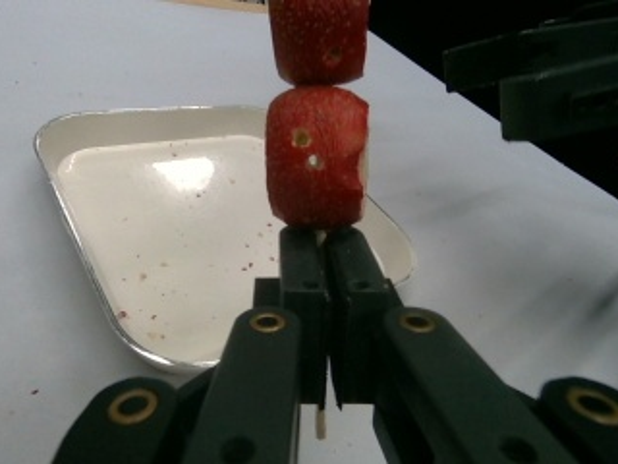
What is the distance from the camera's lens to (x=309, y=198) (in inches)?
3.49

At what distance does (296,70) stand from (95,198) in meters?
0.14

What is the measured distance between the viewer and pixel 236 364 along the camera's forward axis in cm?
6.0

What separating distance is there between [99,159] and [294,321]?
177mm

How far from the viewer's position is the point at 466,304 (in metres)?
0.23

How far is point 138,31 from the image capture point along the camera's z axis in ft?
1.10

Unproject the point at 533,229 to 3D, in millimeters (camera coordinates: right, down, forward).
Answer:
(166, -2, 325)

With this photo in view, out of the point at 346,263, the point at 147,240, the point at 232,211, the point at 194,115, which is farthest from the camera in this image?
the point at 194,115

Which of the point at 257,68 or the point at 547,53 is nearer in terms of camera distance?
the point at 547,53

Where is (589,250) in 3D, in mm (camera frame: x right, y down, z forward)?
(209, 14, 330)

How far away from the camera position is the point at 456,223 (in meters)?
0.29

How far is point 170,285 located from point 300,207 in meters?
0.10

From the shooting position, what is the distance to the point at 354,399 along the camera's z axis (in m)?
0.08

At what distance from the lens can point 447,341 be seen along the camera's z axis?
6.6 cm

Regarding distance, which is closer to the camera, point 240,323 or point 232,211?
point 240,323

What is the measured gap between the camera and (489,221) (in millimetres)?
309

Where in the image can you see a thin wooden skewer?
(319, 424)
